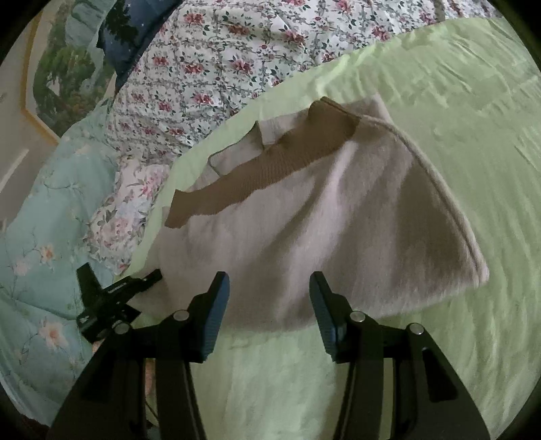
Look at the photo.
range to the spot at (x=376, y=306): 11.9 cm.
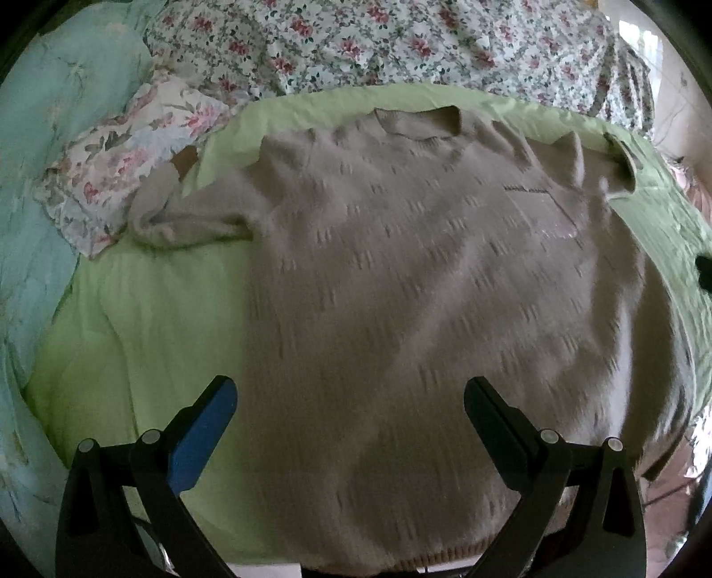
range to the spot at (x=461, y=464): 14.6 cm.
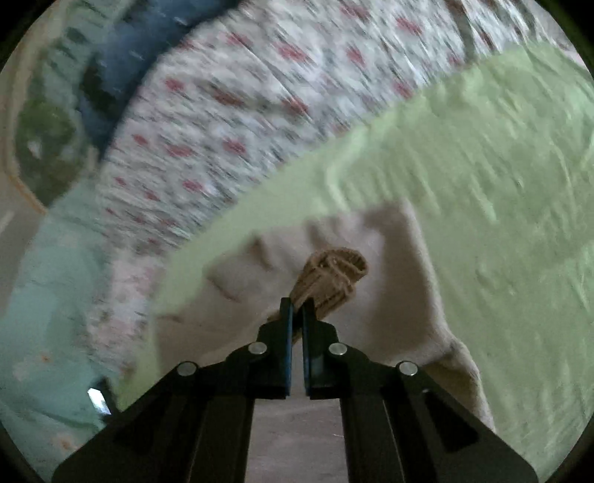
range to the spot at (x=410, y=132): 27.3 cm.
